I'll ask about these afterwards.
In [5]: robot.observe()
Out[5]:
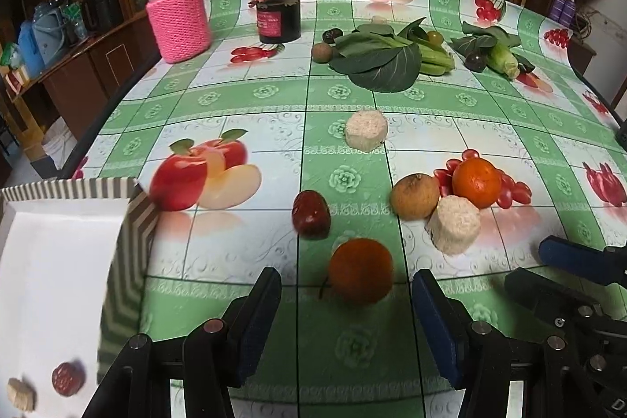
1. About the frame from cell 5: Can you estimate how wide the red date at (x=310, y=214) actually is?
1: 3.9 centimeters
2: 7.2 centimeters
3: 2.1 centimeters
3
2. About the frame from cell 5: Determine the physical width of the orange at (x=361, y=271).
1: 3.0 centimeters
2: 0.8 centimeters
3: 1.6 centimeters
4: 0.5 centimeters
1
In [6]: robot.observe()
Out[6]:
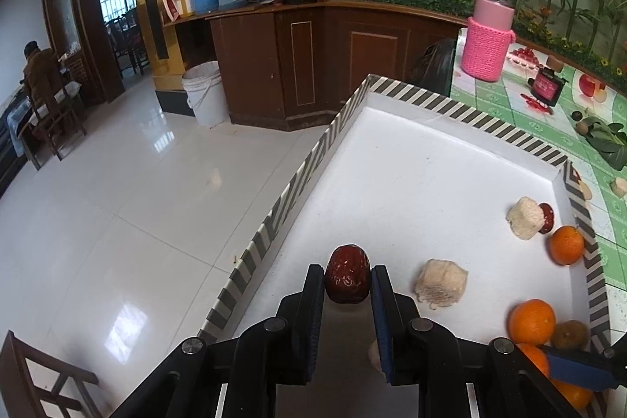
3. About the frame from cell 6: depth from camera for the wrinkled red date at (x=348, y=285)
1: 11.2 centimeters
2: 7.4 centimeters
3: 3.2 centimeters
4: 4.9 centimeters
1
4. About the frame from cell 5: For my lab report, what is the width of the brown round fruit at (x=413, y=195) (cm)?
2.8 centimeters
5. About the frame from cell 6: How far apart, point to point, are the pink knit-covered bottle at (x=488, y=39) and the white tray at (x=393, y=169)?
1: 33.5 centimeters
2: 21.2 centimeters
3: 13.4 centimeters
1
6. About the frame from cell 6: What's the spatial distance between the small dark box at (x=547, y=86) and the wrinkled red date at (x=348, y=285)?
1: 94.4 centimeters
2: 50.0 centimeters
2
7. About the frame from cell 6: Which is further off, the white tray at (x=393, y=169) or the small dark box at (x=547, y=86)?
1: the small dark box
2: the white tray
1
